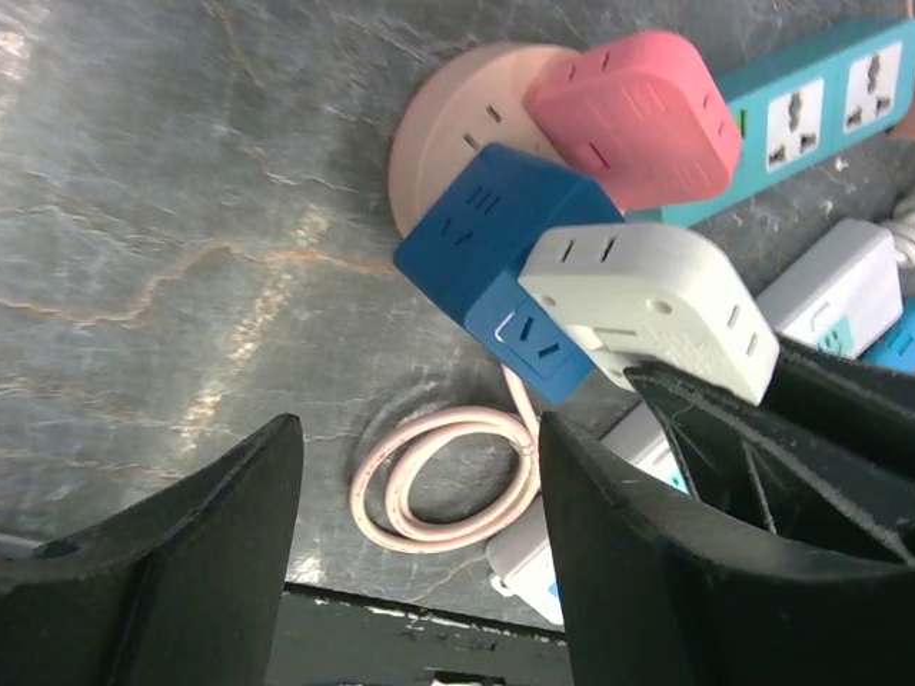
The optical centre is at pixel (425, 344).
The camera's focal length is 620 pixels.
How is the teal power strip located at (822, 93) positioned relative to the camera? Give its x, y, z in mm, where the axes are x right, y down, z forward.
183, -116, 282
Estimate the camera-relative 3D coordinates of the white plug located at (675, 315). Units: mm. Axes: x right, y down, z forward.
60, -7, 148
